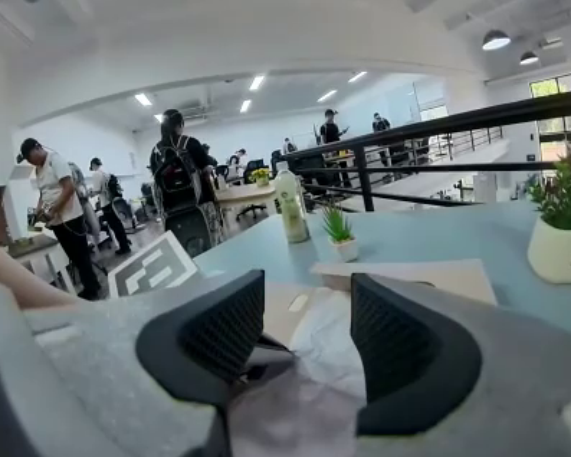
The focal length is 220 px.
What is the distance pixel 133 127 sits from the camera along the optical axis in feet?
15.611

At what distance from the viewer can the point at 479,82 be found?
3652 mm

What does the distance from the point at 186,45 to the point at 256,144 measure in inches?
121.67

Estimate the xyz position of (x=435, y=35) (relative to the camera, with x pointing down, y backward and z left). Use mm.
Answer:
(-4168, -2922, -3397)

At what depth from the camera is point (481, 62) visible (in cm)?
350.4

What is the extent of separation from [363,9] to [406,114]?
2654mm

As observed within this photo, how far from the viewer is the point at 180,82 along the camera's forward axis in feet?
6.868

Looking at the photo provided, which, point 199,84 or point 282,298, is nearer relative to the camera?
point 282,298

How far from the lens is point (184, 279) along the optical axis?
13.6cm

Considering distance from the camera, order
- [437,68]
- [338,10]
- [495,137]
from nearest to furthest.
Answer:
[338,10] < [437,68] < [495,137]

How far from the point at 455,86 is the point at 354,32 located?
3274mm

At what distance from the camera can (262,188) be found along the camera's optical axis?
1.911 m

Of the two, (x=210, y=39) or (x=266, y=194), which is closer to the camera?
(x=266, y=194)

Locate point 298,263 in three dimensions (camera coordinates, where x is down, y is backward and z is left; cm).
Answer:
(7.8, -49.2, -2.8)

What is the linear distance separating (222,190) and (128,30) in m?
2.418

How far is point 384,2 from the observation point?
2.419 m

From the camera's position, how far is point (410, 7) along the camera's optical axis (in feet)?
8.311

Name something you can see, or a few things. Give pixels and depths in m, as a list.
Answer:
- paper (318, 358): 0.254 m
